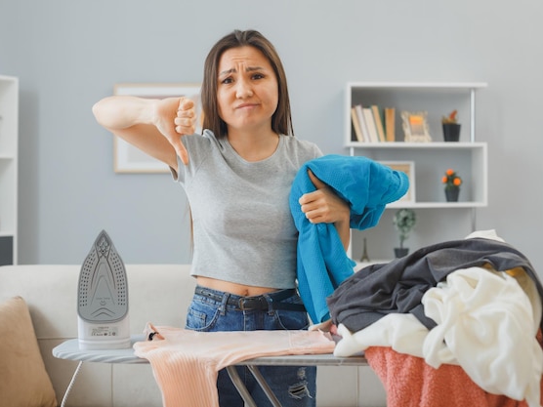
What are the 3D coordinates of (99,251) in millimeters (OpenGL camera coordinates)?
(-354, -98, -1668)

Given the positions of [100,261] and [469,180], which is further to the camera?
[469,180]

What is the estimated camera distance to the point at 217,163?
180 centimetres

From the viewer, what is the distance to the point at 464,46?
4902 millimetres

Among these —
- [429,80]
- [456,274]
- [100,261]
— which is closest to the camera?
[456,274]

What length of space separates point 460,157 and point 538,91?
63cm

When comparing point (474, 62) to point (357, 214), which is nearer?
point (357, 214)

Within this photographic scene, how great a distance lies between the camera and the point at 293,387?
5.73 ft

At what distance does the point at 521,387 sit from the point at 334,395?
1621 millimetres

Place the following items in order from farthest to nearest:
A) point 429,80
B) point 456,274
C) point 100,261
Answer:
point 429,80
point 100,261
point 456,274

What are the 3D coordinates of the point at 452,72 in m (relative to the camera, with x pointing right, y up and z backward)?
(1.10, 0.79, -4.91)

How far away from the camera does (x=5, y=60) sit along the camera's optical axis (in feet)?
16.3

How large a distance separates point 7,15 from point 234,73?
3599 millimetres

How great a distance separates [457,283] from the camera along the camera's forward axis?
137 centimetres

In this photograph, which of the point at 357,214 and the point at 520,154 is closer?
the point at 357,214

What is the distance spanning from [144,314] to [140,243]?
6.91 ft

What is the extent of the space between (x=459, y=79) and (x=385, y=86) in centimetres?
55

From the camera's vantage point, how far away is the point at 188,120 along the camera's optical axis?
164 centimetres

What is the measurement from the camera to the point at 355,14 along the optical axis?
16.1 feet

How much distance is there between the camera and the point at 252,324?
1.72 m

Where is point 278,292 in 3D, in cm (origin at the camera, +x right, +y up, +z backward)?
(2, -19, -175)

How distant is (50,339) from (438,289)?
71.6 inches

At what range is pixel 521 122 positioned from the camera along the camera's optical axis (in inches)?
194
